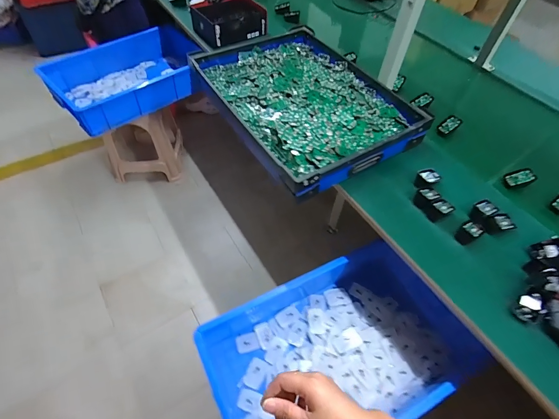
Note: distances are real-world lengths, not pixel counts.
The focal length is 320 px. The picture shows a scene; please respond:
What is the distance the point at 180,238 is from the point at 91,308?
481 mm

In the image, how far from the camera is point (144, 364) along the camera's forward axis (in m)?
1.229

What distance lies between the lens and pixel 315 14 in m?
1.997

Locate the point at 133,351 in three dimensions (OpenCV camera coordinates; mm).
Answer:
(-575, 560, 1258)

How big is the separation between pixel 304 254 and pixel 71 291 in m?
1.081

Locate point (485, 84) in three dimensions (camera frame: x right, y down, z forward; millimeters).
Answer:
(793, -480, 1227)

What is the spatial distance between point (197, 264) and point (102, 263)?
1.390ft

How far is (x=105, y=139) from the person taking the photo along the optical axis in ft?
5.290

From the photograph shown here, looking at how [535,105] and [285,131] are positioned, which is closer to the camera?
[285,131]

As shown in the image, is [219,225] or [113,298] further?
[219,225]

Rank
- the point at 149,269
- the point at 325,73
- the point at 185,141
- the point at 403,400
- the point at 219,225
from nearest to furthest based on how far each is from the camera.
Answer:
1. the point at 403,400
2. the point at 325,73
3. the point at 149,269
4. the point at 219,225
5. the point at 185,141

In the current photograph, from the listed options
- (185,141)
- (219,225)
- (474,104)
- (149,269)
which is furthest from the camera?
(185,141)

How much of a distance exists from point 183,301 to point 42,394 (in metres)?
0.592

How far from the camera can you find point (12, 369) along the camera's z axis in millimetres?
1242

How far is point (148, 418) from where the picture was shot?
1.126 meters

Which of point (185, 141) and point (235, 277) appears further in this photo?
point (185, 141)

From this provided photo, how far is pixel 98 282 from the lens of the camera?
1408 mm

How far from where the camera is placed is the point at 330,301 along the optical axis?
38.33 inches

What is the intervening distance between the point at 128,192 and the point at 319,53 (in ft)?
3.965

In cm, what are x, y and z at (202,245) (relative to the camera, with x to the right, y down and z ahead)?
(-38.8, 18.3, 161.0)

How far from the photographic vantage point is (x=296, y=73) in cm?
98.9

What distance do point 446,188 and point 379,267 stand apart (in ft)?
1.085

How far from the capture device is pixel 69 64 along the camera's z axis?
1.425 metres
